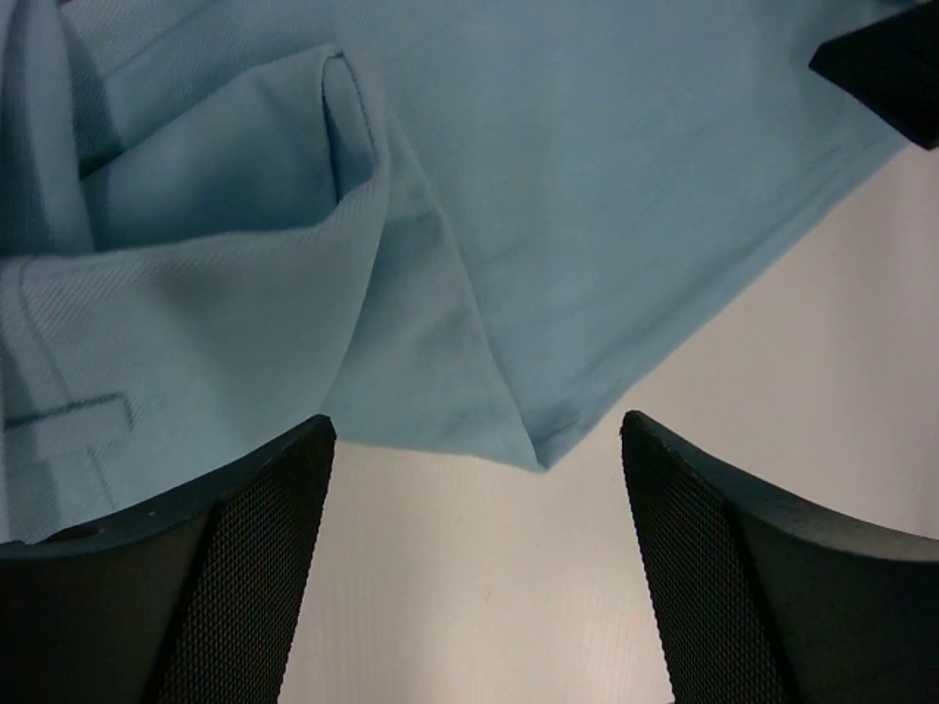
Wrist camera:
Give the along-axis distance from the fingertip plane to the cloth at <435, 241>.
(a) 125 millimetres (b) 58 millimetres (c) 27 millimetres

(a)

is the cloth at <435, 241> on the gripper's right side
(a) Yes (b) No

(b)

